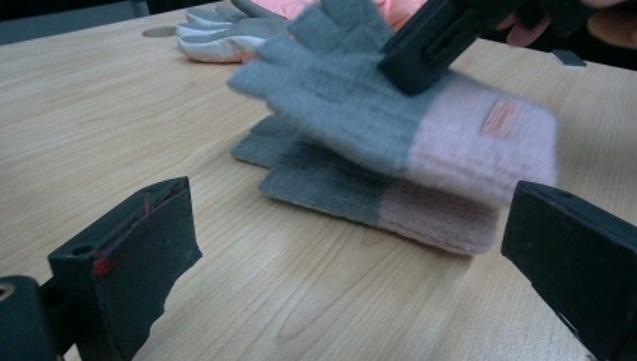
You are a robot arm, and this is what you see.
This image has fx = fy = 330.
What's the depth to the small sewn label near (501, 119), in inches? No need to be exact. 5 in
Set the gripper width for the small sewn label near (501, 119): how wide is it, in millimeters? 10 mm
